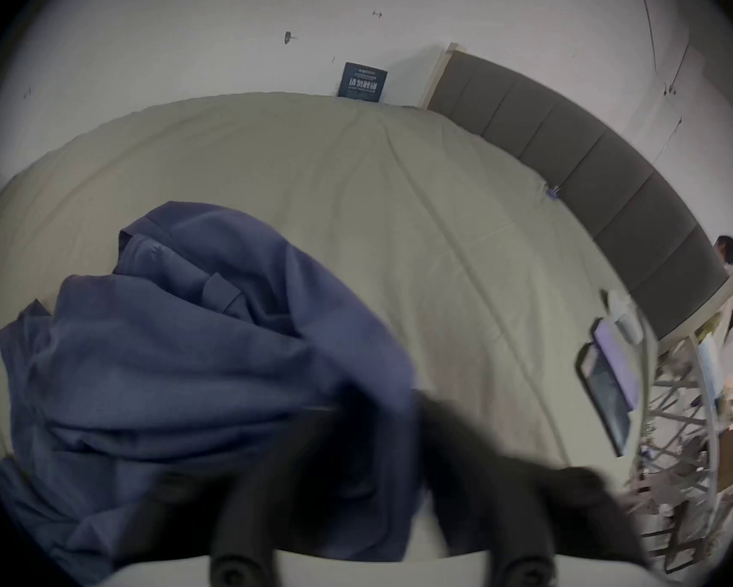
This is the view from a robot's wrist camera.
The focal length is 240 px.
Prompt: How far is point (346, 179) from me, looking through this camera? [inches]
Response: 9.0

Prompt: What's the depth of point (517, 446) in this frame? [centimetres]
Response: 12.7

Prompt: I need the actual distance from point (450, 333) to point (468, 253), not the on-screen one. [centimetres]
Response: 8.6

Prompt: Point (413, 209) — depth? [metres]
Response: 0.222

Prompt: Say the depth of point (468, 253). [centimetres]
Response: 20.7

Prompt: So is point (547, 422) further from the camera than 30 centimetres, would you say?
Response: no

